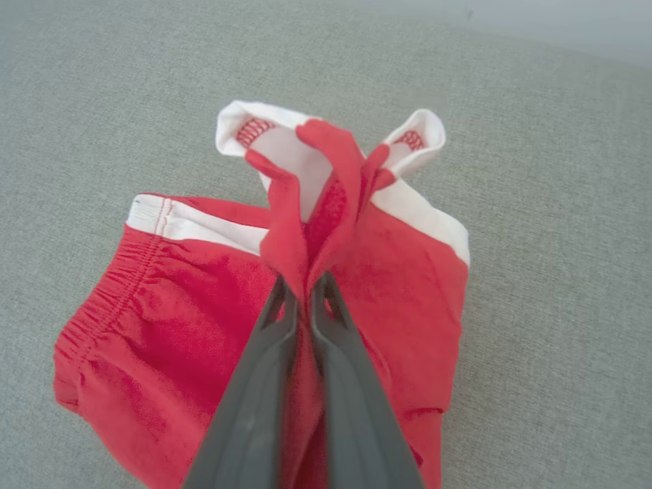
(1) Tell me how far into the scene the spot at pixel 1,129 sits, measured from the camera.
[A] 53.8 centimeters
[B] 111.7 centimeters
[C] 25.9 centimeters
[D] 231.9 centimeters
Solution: [C]
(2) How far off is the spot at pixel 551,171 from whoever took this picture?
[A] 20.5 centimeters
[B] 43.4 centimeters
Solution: [A]
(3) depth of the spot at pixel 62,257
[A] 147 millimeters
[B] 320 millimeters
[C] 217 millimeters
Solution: [C]
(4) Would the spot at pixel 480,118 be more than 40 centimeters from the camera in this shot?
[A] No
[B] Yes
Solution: [A]
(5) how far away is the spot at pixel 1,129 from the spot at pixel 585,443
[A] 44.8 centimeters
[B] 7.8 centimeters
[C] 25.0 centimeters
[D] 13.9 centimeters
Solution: [A]
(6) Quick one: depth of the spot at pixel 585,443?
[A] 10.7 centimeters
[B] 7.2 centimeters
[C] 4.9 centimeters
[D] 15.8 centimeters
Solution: [D]
